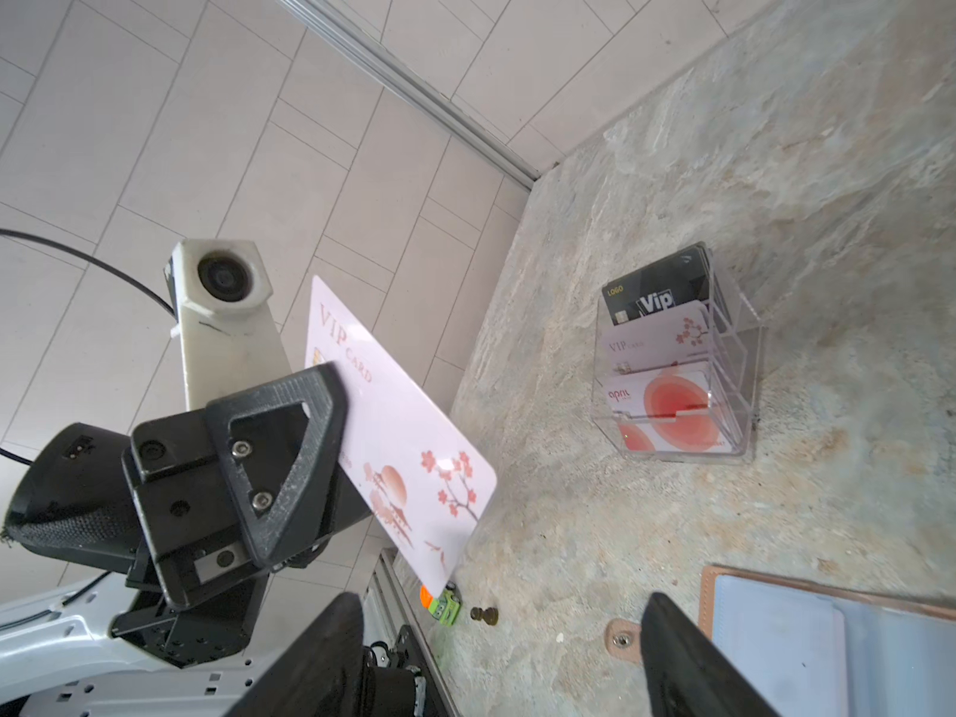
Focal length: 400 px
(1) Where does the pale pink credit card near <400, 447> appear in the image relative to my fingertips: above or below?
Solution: In the image, the pale pink credit card near <400, 447> is above the fingertips.
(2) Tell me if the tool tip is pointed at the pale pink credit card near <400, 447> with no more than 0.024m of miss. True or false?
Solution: false
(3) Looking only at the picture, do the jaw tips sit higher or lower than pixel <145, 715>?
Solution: The jaw tips are higher in the picture.
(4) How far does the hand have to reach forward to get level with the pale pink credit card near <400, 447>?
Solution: Close to 1.6in.
